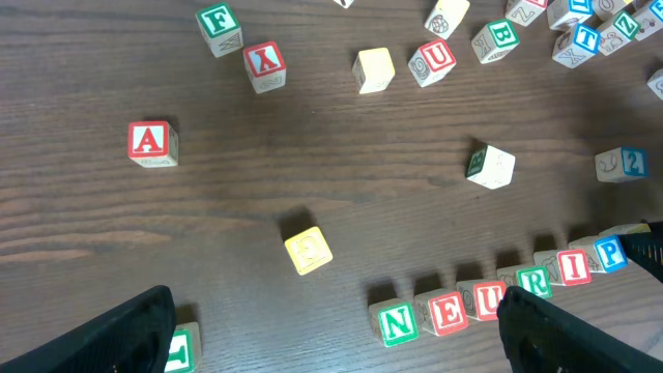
### Of the yellow cube @ (374, 72) and the yellow-faced cube @ (309, 252), which would the gripper's fingertips have to travel a shorter distance to reach?
The yellow-faced cube

### Direction check: does moving the blue-faced cube @ (620, 162) to the yellow cube @ (374, 72) mean going left or right in the image?
Left

### With respect to the image's vertical axis, is the yellow cube @ (374, 72) displaced down or up from the blue-faced cube @ (620, 162)?
Up

